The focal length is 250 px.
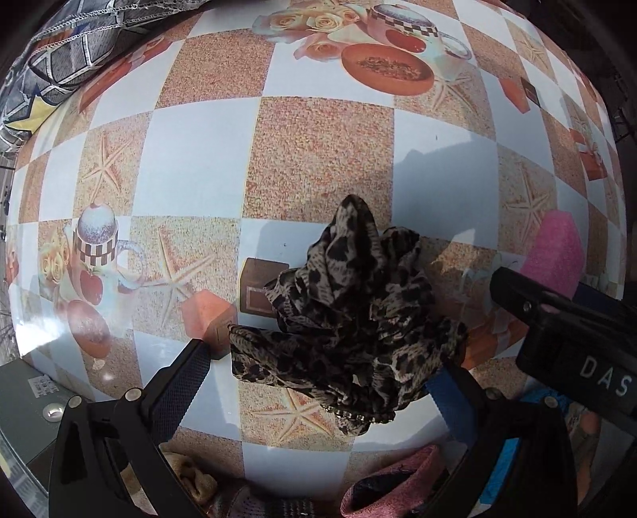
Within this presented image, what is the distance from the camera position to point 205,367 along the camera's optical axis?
103 millimetres

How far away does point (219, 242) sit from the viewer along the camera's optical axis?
0.103 metres

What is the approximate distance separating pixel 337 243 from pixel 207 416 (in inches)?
4.85

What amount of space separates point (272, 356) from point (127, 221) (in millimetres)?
104

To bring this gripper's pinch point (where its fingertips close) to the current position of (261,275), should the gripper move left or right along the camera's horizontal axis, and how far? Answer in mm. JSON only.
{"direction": "left", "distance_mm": 22}

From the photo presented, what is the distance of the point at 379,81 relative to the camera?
0.094m

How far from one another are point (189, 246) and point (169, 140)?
59 millimetres

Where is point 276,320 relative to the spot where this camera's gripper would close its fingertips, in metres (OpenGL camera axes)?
(-0.015, 0.015, 0.030)

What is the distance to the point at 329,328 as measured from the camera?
0.078m

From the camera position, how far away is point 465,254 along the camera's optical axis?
10.4 centimetres

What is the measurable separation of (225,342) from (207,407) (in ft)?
0.152

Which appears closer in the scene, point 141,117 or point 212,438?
point 141,117

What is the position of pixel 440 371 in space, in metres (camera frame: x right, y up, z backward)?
(0.051, -0.040, -0.082)

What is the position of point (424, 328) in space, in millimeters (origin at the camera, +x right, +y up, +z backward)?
(43, -22, -86)

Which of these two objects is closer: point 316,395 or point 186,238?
point 316,395

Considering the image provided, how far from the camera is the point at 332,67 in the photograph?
9.3 cm

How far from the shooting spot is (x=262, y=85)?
0.310ft

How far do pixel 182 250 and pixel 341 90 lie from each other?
109mm

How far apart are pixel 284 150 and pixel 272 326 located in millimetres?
79

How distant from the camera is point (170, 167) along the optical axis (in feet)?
0.324

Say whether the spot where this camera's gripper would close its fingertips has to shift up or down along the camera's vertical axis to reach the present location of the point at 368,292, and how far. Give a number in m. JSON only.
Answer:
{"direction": "up", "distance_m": 0.028}

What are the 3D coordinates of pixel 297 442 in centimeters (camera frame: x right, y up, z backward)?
(-0.8, -9.8, -11.6)

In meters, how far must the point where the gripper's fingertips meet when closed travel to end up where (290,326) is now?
0.044

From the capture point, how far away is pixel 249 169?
0.327 ft
